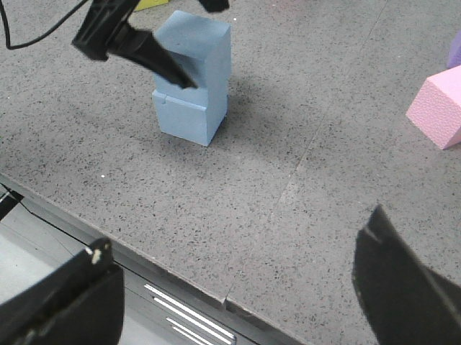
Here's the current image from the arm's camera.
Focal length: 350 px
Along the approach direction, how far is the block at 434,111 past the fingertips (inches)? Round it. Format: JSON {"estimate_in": 11}
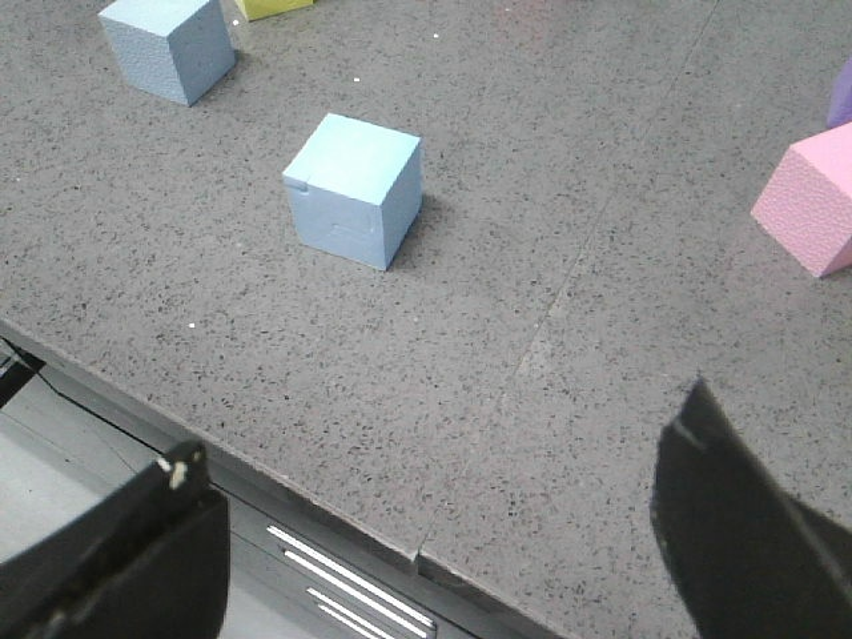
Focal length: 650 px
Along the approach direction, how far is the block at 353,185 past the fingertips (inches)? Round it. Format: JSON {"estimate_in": 10}
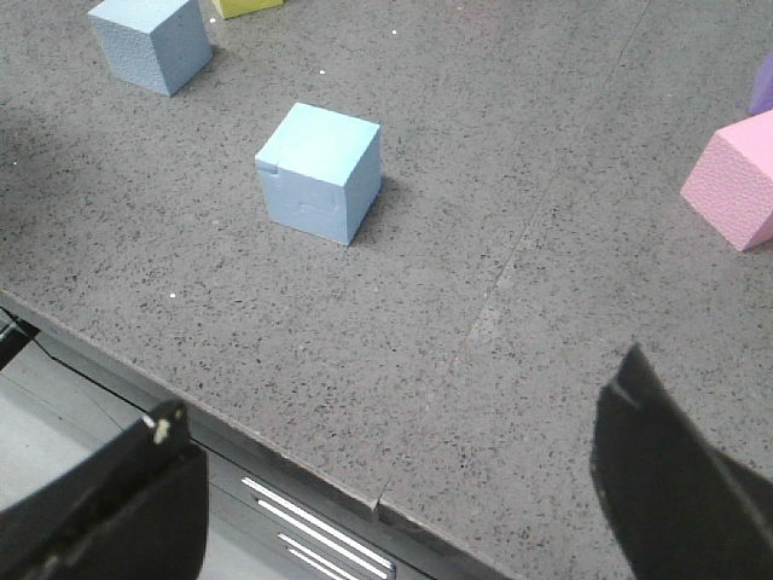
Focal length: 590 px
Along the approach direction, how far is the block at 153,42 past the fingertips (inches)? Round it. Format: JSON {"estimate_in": 15}
